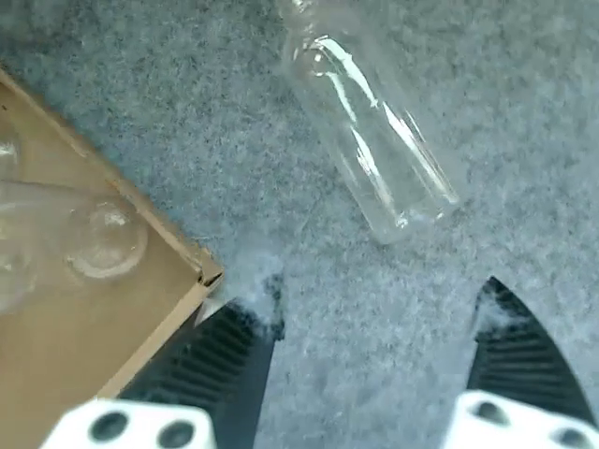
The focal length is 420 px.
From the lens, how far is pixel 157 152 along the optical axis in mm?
199

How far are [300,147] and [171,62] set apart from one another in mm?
73

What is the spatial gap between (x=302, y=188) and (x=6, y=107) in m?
0.14

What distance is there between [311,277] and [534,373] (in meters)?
0.12

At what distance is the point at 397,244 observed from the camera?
0.644 ft

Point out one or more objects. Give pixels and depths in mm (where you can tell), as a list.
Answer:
- cardboard box [94,327]: 197 mm
- grey carpet [525,113]: 196 mm
- clear bottle [369,140]

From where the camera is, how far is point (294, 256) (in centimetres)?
19.7

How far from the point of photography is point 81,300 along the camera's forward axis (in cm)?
19.7

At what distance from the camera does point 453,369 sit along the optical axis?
7.67 inches

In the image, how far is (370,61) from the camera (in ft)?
0.65

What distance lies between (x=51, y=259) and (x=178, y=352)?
135 millimetres

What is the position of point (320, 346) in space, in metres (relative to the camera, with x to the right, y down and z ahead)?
(0.010, 0.057, 0.196)

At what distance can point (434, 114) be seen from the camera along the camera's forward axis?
0.647 feet

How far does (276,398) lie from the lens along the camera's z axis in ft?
0.64

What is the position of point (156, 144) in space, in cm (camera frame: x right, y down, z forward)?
(-6.7, -3.7, 19.9)
